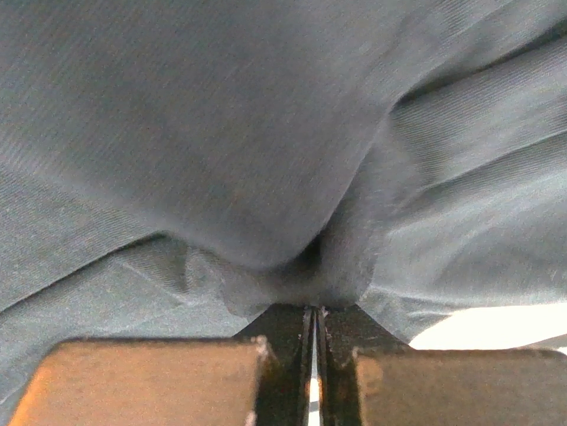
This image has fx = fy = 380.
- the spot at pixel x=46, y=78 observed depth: 8.4cm
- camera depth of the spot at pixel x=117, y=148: 9.6cm
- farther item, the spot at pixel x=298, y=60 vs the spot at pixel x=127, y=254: the spot at pixel x=127, y=254
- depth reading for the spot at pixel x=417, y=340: 20.7cm
